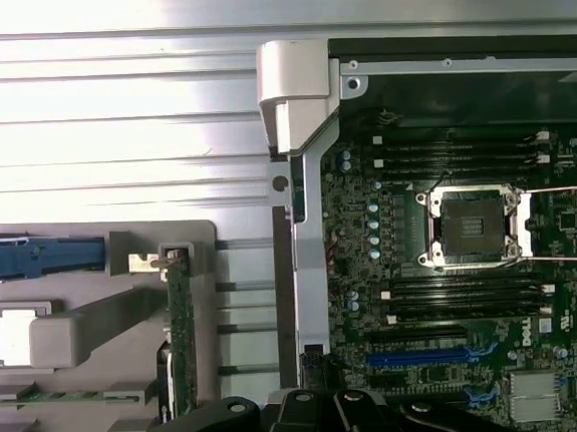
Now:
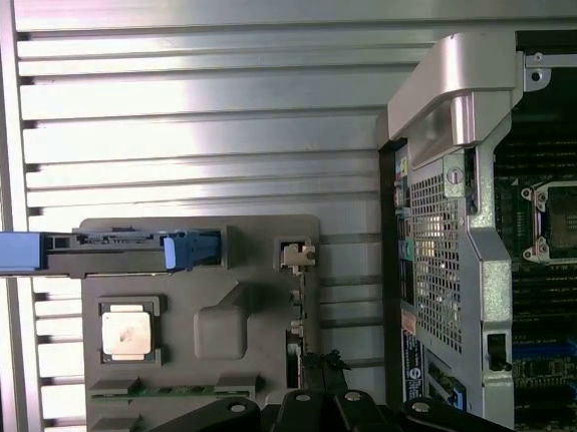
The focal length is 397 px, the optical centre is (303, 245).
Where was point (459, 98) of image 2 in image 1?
[278, 106]
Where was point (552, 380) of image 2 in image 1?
[449, 386]
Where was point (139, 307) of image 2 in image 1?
[32, 312]
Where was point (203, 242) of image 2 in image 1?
[63, 249]
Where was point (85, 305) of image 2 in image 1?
out of view
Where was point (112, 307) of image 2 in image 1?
[5, 312]
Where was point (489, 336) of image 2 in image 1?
[305, 346]
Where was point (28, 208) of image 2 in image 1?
out of view
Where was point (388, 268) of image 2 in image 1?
[279, 273]
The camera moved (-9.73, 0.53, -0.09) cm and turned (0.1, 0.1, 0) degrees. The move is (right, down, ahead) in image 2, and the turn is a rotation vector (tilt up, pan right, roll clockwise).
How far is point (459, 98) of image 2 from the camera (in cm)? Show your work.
Same point in image 1: (278, 106)
Lens distortion: small
With the camera's turn undone = (278, 106) rotated by (-0.1, -0.1, 0) degrees = (277, 107)
Shift in x = 277 - 459 = -182 px
Pixels from centre = 277 - 303 = -26 px
Depth = (focal length * move right - pixels from centre * move ahead) / shift = (397 * (-9.73) - (-26) * (-0.09)) / (-182) = (-3862.81 - 2.34) / (-182) = -3865.15 / (-182) = 21.2 cm
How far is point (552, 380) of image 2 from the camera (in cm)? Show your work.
Same point in image 1: (449, 386)
Lens distortion: small
With the camera's turn undone = (449, 386) rotated by (-0.1, -0.1, 0) degrees = (448, 387)
Shift in x = 448 - 552 = -104 px
Pixels from centre = 448 - 303 = 145 px
Depth = (focal length * move right - pixels from centre * move ahead) / shift = (397 * (-9.73) - 145 * (-0.09)) / (-104) = (-3862.81 - (-13.05)) / (-104) = -3849.76 / (-104) = 37.0 cm
